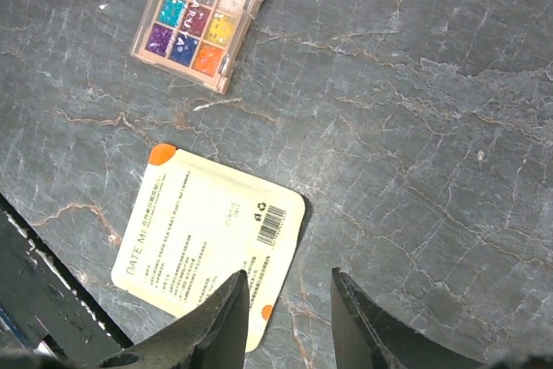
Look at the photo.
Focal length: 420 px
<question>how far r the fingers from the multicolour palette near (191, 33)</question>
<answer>19.1 cm</answer>
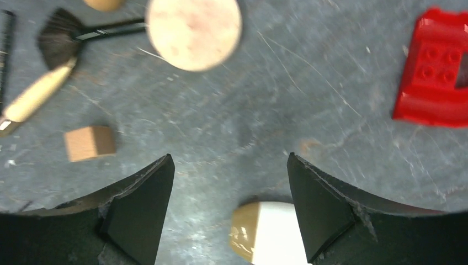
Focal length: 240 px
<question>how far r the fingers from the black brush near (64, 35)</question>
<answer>23.9 cm</answer>
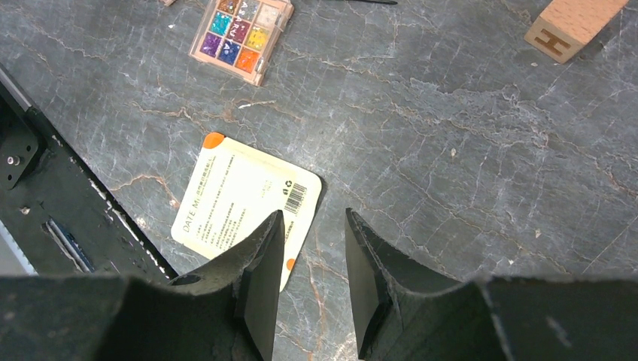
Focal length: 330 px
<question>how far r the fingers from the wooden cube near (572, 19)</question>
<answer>18.0 cm</answer>
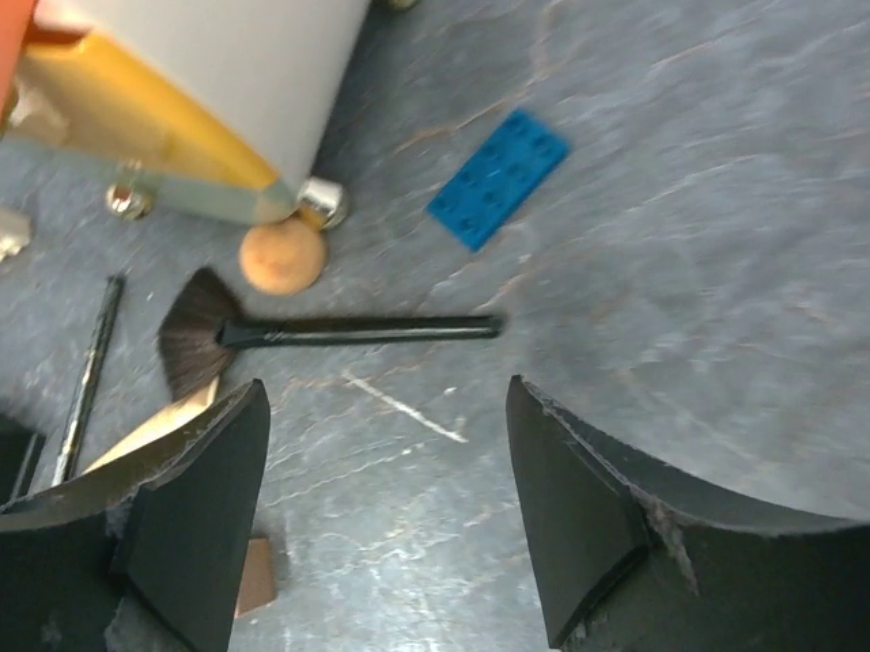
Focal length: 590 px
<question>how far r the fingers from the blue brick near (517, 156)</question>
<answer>16.1 cm</answer>
